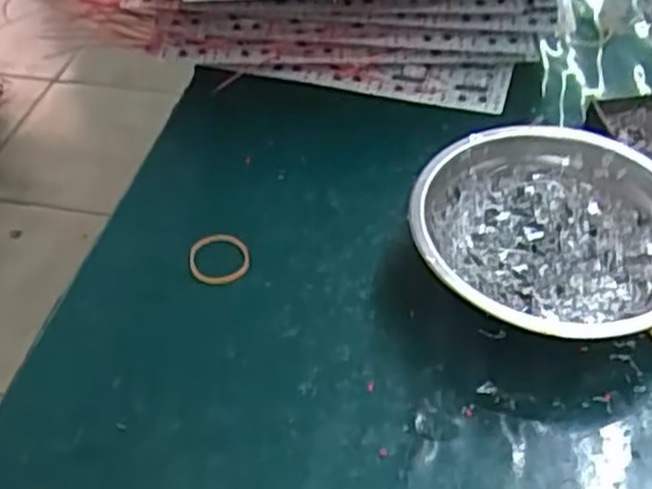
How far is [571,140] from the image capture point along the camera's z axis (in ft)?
1.245

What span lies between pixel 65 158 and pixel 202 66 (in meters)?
1.012

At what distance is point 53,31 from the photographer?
1.953m

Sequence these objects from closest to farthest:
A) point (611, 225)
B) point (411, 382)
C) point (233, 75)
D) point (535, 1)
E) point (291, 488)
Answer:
1. point (291, 488)
2. point (411, 382)
3. point (611, 225)
4. point (535, 1)
5. point (233, 75)

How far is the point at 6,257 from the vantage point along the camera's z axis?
1.501m

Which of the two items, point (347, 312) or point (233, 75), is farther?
point (233, 75)

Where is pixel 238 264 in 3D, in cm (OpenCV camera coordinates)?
(-4.3, 1.0, 38.6)

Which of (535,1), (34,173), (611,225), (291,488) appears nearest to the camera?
(291,488)

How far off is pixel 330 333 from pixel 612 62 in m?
0.315

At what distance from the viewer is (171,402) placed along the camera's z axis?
32.7cm

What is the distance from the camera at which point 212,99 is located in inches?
18.07

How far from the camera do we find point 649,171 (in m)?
0.359

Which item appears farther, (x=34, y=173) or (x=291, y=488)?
(x=34, y=173)

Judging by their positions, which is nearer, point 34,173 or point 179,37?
point 179,37

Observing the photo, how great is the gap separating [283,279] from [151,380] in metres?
0.077

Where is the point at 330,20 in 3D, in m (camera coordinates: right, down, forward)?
(0.002, -0.132, 0.458)

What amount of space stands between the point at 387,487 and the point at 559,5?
29.3 cm

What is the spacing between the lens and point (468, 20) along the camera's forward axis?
0.450m

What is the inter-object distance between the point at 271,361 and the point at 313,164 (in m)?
0.132

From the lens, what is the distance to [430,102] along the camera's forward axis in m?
0.464

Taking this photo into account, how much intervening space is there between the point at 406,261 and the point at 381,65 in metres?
0.154

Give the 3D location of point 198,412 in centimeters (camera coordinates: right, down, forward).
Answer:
(-5.3, 7.0, 32.3)

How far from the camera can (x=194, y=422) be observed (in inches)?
12.62
